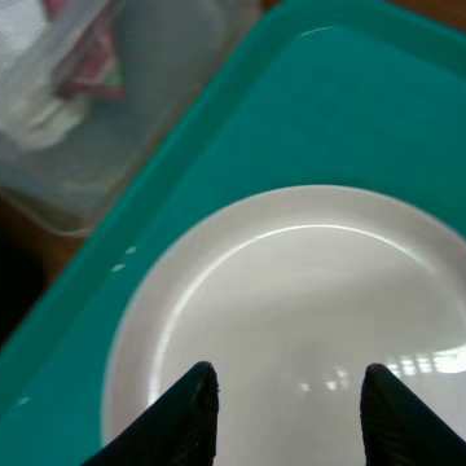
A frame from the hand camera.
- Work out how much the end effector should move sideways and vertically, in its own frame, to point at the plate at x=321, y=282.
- Right: 1.6cm, down: 3.7cm
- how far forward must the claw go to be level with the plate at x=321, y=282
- Around 10.4cm
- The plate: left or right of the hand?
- Right
